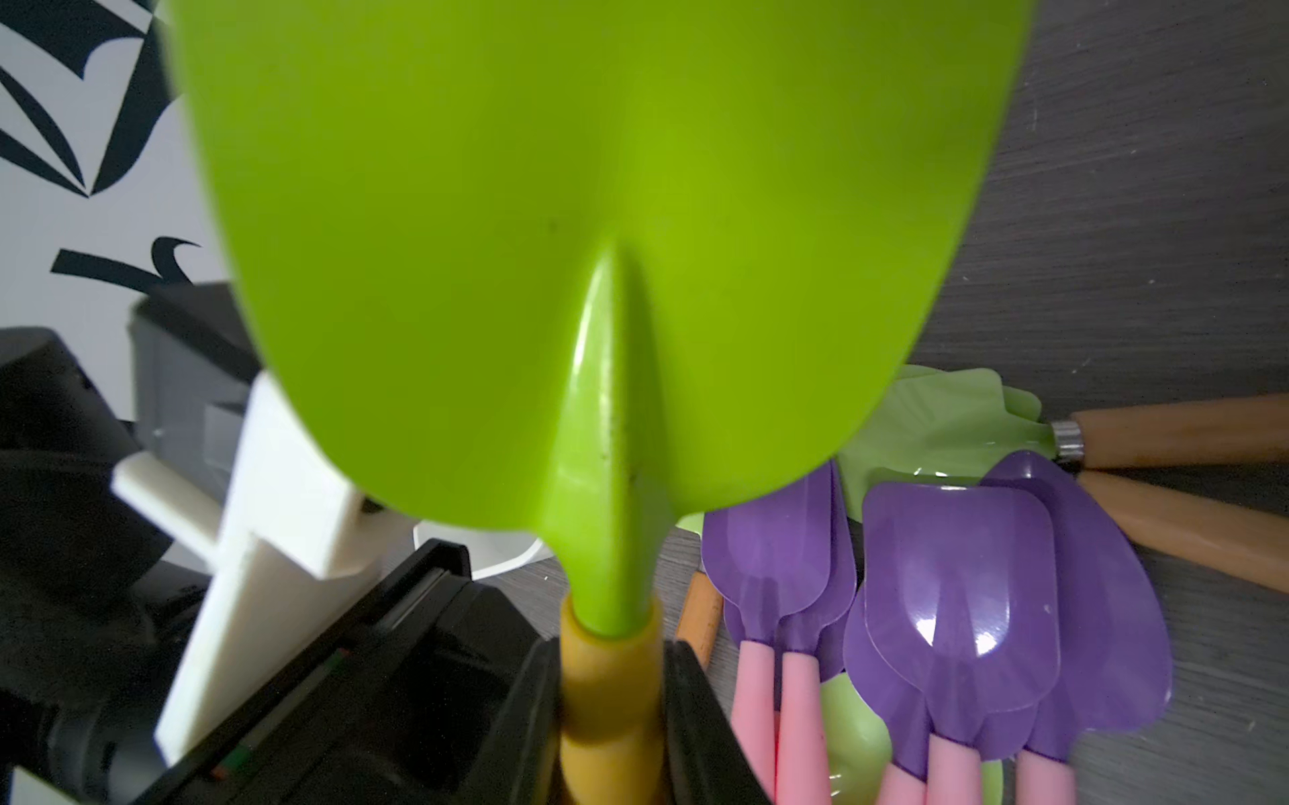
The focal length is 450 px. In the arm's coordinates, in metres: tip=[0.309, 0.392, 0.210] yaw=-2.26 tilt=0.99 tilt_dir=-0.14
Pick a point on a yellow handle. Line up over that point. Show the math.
Yellow handle: pixel (597, 739)
Spot straight below the gripper: (839, 612)
Error right in the picture ≈ 0.014 m, ignoring height (the point only appears left of the landing spot because of the viewpoint)
Error up in the picture ≈ -0.006 m
Picture right, in the arm's axes = (cos(yaw), sin(yaw)) = (cos(-2.26), sin(-2.26)) = (-0.636, -0.772)
Picture up, in the arm's axes = (-sin(yaw), cos(yaw)) = (0.772, -0.636)
Move = error right × picture right + error up × picture up = 0.014 × (-0.636, -0.772) + (-0.006) × (0.772, -0.636) = (-0.014, -0.007) m
New position = tip + move = (0.309, 0.392) + (-0.014, -0.007) = (0.295, 0.385) m
Length of the move = √((-0.014)² + (-0.007)²) = 0.016 m
Lined up already (within 0.02 m)? 0.016 < 0.02, so yes
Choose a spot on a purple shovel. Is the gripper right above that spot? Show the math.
Purple shovel: pixel (960, 577)
Spot straight below the gripper: (839, 612)
Error right in the picture ≈ 0.053 m
Error up in the picture ≈ 0.016 m
Picture right, in the arm's axes = (cos(yaw), sin(yaw)) = (cos(-2.26), sin(-2.26)) = (-0.636, -0.772)
Picture up, in the arm's axes = (-sin(yaw), cos(yaw)) = (0.772, -0.636)
Move = error right × picture right + error up × picture up = 0.053 × (-0.636, -0.772) + 0.016 × (0.772, -0.636) = (-0.021, -0.051) m
New position = tip + move = (0.309, 0.392) + (-0.021, -0.051) = (0.288, 0.341) m
Length of the move = √((-0.021)² + (-0.051)²) = 0.055 m
Lined up (within 0.02 m)? 0.055 ≥ 0.02, so no
